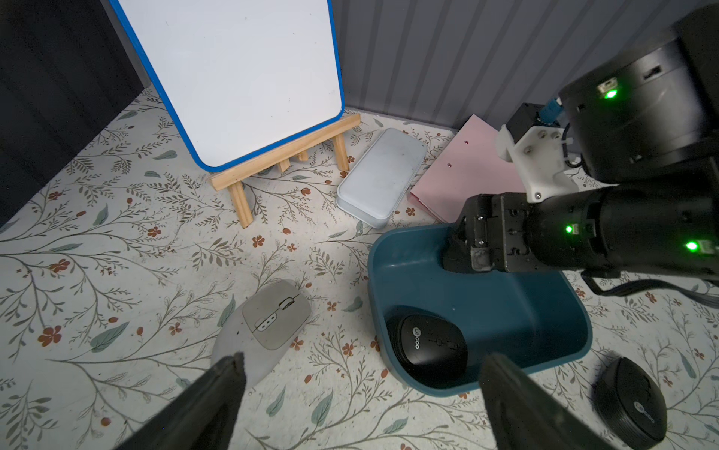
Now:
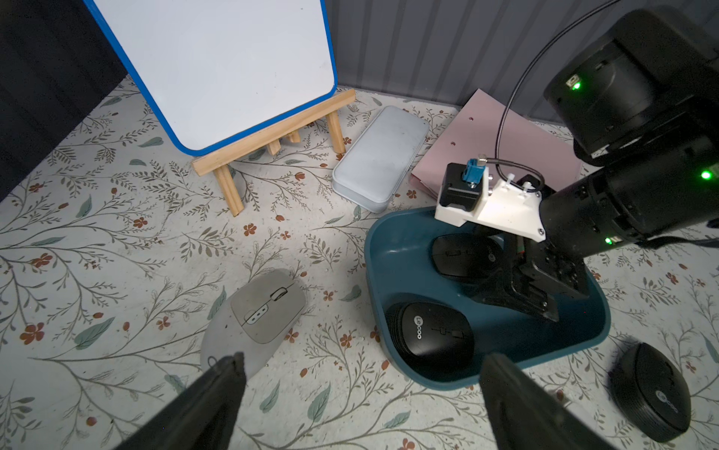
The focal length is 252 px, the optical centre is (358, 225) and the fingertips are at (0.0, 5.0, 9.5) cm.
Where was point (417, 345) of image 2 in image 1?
[415, 354]
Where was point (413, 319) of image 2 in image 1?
[412, 330]
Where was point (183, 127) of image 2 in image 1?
[203, 144]
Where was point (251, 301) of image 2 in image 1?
[261, 309]
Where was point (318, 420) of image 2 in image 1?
[321, 425]
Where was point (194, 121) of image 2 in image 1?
[214, 140]
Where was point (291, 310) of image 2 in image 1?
[298, 319]
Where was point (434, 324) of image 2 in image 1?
[431, 335]
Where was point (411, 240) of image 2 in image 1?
[410, 256]
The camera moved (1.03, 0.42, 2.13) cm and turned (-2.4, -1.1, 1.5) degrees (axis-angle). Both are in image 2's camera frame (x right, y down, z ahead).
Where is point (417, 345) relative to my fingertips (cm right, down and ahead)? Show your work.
Same point in image 1: (415, 354)
Lens distortion: small
Corrected for the turn = (415, 354) rotated by (2.4, 1.1, -1.5) degrees = (422, 340)
Parallax in x = 422 − 417 = 5 px, too small to triangulate
Depth ≈ 24.5 cm
Right of the camera ≈ 5.8 cm
Down from the camera ≈ 10.9 cm
From the fingertips = (right, down, depth) − fingertips = (5.8, 10.9, 24.5) − (0.0, 5.0, 9.5) = (5.8, 5.9, 15.0) cm
Between the fingers? no
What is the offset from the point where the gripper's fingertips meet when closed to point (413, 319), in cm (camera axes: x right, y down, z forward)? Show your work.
Same point in image 1: (412, 330)
Lens distortion: small
Corrected for the turn = (412, 330) rotated by (2.4, 1.1, -1.5) degrees = (419, 317)
Parallax in x = 419 − 413 = 6 px, too small to triangulate
Depth ≈ 25.5 cm
Right of the camera ≈ 5.6 cm
Down from the camera ≈ 8.9 cm
From the fingertips = (right, down, depth) − fingertips = (5.6, 8.9, 25.5) − (0.0, 5.0, 9.5) = (5.6, 3.9, 16.0) cm
Between the fingers? no
